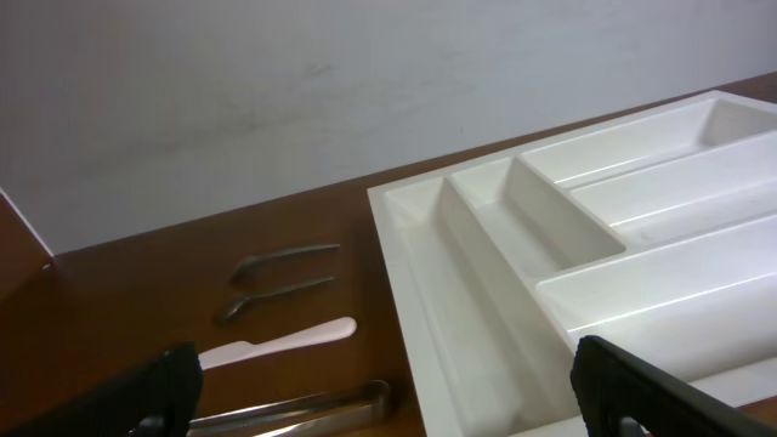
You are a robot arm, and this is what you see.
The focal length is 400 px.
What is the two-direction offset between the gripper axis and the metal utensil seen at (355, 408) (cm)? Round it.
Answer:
left by 2 and down by 16
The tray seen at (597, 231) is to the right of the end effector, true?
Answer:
yes
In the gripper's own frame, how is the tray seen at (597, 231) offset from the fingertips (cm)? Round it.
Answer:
right by 16, down by 7 and forward by 20
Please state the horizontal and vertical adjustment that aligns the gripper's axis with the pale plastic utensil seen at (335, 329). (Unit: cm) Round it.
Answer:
left by 5 and down by 16
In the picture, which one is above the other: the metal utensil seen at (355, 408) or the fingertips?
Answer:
the fingertips
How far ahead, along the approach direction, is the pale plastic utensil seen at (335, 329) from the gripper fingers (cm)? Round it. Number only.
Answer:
19
